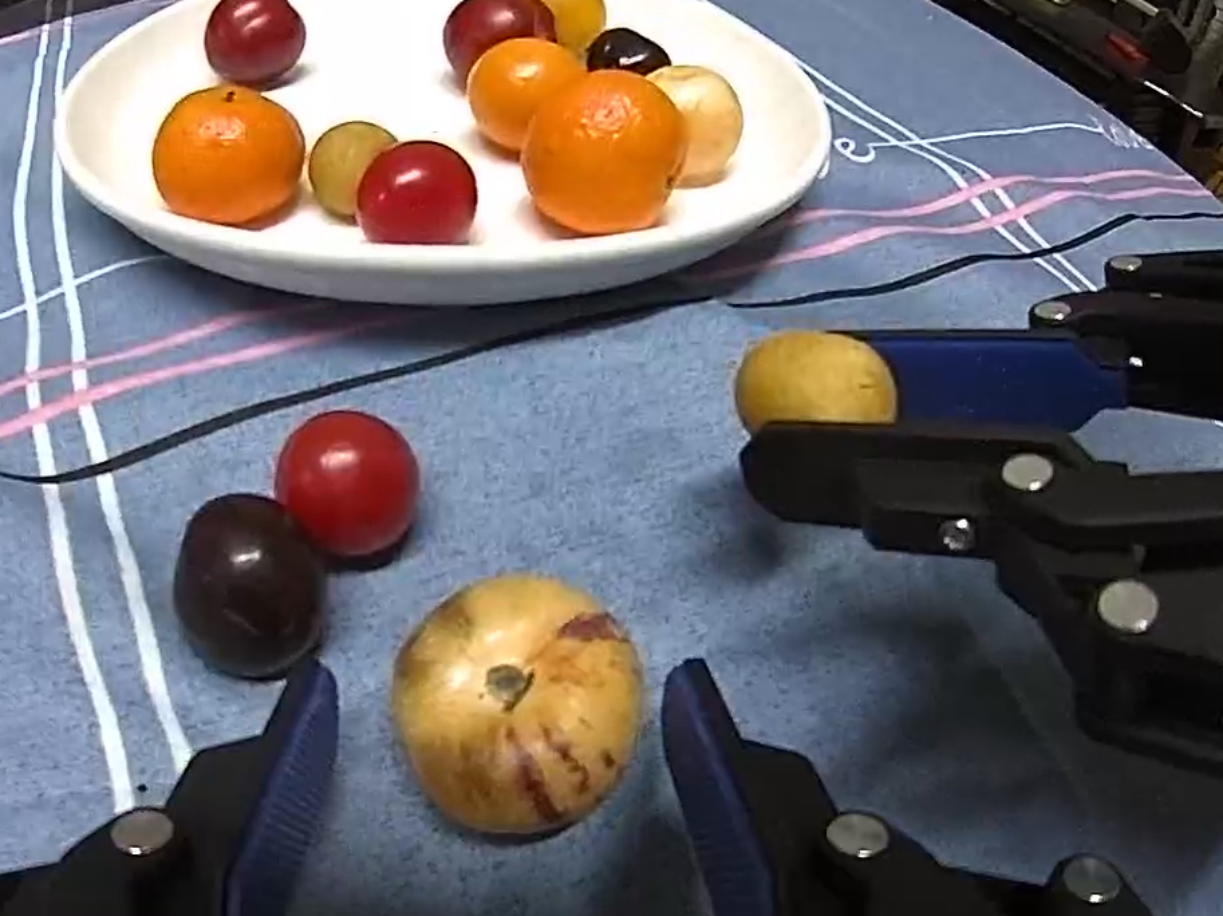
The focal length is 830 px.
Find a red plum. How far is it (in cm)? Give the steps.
Pixel: (348, 480)
Endpoints: (303, 424), (401, 542)
Apparent span = √((401 - 303)² + (542 - 424)²) = 153 px
Actual span ≈ 2.9 cm
Depth = focal length × actual span / apparent span = 830 × 2.9 / 153 = 15.7 cm
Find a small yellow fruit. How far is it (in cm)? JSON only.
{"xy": [812, 379], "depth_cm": 12.6}
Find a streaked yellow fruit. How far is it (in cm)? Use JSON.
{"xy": [517, 721], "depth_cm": 11.3}
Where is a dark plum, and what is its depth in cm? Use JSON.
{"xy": [245, 605], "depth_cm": 13.1}
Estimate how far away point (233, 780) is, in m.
0.089
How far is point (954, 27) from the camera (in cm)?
40.3
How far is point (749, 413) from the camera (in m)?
0.134
